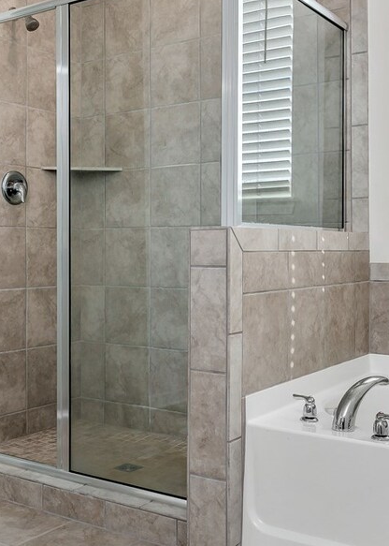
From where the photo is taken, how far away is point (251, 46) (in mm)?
2126

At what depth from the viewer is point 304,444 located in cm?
194

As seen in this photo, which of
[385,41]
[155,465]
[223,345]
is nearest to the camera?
[223,345]

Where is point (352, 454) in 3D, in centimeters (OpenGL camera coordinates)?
(41, -46, -187)

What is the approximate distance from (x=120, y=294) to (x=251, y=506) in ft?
2.57

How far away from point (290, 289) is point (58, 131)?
99 cm

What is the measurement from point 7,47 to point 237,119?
3.77 ft

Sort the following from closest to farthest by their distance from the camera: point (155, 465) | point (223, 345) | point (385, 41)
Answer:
point (223, 345), point (155, 465), point (385, 41)

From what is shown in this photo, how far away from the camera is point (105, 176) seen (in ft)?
7.73

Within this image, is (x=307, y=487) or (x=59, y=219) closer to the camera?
(x=307, y=487)

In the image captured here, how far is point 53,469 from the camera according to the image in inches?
99.6

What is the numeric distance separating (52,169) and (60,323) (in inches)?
22.1

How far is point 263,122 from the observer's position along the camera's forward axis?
87.1 inches

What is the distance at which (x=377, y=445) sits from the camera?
6.00 ft

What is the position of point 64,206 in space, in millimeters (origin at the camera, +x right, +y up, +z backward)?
(-457, 234, -2467)

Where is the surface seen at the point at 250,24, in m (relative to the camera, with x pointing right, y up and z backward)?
(0.17, 0.76, -2.12)

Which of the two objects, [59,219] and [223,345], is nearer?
[223,345]

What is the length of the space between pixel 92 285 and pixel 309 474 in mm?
954

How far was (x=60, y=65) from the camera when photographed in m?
2.44

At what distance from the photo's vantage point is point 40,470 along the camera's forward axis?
8.40 feet

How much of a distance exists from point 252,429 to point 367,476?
0.33 m

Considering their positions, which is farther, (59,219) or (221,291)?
(59,219)

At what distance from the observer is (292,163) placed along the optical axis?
94.2 inches
